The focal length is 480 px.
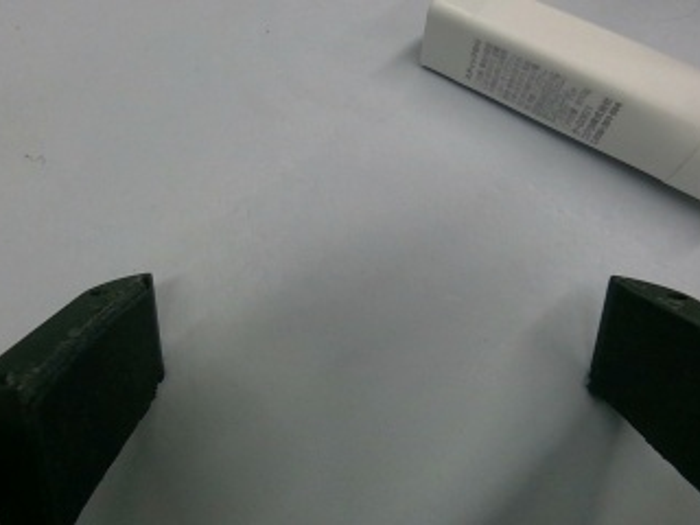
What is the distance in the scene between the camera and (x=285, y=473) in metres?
0.091

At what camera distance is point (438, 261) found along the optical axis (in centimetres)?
11.2

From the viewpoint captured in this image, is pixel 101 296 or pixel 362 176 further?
pixel 362 176

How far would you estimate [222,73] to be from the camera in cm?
13.7

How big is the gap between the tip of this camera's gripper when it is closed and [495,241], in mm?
31

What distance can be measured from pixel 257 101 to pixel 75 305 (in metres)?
0.081

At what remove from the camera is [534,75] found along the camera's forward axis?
0.117 meters

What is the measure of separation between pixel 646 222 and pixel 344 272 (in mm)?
76

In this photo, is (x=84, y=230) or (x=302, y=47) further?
(x=302, y=47)

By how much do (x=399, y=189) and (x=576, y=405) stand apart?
63 mm

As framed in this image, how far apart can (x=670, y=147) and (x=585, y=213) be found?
0.022 m

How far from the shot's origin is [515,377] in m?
0.101

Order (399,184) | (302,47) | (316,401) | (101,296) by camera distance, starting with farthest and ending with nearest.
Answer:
(302,47), (399,184), (316,401), (101,296)

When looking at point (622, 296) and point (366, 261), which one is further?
point (366, 261)

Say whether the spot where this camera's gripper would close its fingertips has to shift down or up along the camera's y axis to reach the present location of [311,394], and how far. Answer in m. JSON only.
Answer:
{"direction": "down", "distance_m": 0.020}

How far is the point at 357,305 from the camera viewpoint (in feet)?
0.351

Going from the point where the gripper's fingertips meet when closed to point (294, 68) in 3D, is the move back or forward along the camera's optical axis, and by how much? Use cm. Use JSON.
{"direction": "forward", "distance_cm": 2.5}

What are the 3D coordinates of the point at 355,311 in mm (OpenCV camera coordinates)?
(1, 11, 106)

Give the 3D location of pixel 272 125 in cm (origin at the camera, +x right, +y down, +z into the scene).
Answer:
(-2.1, -3.7, 12.9)

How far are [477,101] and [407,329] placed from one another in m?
0.070

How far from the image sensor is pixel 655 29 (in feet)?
0.491

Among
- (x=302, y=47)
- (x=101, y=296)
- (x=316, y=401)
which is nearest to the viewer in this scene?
(x=101, y=296)

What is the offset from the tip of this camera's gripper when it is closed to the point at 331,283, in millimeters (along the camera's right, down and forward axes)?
(-10, -3, -5)

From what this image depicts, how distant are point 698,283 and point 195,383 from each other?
0.115 meters

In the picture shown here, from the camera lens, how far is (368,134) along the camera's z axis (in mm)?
128

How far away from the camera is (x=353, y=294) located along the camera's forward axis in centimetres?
10.8

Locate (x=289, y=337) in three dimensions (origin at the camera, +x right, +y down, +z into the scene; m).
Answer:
(-0.013, 0.016, 0.104)
